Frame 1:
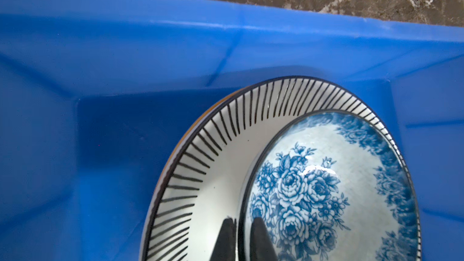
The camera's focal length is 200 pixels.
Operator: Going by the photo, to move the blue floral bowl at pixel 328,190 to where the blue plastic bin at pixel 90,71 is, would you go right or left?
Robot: left
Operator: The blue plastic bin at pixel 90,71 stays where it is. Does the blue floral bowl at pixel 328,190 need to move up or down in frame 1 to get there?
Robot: up
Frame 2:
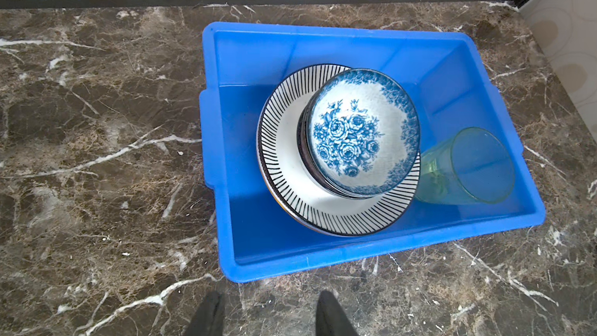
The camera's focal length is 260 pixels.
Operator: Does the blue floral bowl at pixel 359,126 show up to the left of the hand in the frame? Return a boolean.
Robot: false
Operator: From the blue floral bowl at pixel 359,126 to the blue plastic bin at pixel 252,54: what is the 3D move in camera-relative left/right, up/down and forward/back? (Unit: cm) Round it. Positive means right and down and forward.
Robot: [-12, -8, +2]
